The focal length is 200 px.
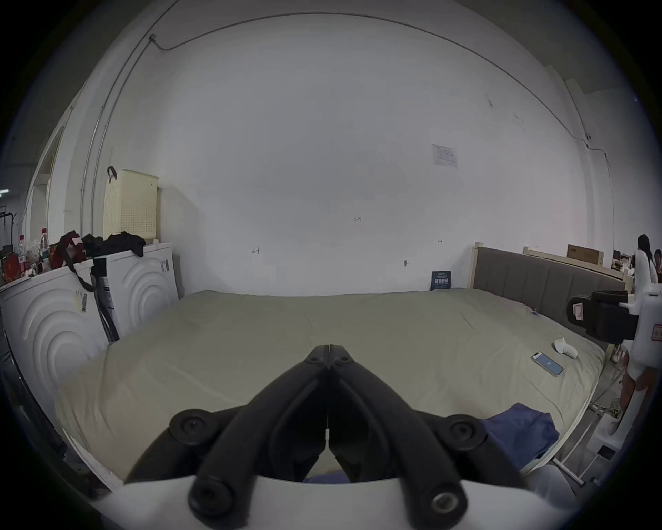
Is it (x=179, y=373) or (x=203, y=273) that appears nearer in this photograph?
(x=179, y=373)

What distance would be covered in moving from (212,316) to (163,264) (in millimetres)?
571

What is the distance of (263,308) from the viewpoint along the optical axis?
0.915 meters

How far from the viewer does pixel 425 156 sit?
44.43 inches

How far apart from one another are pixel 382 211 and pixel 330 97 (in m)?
0.883

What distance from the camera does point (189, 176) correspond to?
1.045 meters

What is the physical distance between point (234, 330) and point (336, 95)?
4.997ft

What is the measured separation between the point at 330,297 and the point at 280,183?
29.76 inches

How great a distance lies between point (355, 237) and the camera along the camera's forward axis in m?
1.199

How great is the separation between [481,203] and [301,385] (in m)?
1.749

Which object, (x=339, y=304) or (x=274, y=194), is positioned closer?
(x=339, y=304)

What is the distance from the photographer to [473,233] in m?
1.248

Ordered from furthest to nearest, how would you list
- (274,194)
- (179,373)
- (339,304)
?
(274,194) > (339,304) > (179,373)

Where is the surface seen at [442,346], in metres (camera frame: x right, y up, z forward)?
(0.392, -0.284, 0.581)

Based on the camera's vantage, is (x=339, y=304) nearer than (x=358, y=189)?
Yes

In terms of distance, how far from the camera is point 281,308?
36.57 inches

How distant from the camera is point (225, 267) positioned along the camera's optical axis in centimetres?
117.6

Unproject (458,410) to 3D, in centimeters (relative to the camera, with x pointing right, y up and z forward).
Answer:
(29.9, -34.1, 31.3)

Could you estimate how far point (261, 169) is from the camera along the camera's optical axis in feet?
3.562

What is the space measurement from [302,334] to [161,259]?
99.6cm

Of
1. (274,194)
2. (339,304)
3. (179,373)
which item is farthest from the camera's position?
(274,194)

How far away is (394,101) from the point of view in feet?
3.396

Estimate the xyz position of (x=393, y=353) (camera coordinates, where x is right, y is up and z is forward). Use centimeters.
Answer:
(20.1, -28.4, 56.9)
